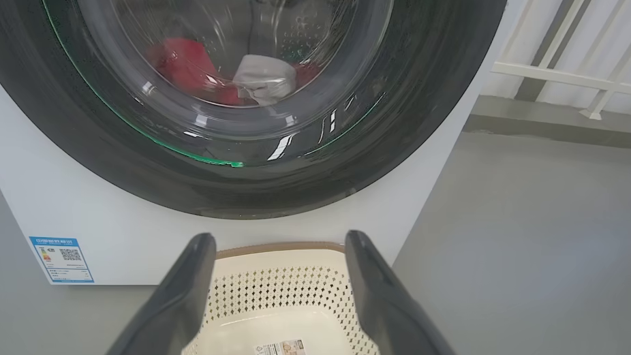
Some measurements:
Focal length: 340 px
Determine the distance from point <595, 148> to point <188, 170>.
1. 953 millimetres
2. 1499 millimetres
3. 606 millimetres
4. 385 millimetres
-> 2. 1499 millimetres
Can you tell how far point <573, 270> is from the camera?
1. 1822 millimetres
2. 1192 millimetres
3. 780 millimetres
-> 3. 780 millimetres
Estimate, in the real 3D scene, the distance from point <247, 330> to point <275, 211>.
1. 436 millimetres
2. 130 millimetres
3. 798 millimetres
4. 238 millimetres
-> 4. 238 millimetres
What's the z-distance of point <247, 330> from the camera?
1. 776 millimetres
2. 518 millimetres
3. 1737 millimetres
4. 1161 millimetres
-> 2. 518 millimetres
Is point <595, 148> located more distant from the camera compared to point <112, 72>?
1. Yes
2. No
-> 1. Yes
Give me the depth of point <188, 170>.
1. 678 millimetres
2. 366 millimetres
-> 2. 366 millimetres
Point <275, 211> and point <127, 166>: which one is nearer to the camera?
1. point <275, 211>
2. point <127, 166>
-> 2. point <127, 166>
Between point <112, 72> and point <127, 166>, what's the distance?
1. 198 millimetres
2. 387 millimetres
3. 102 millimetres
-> 3. 102 millimetres
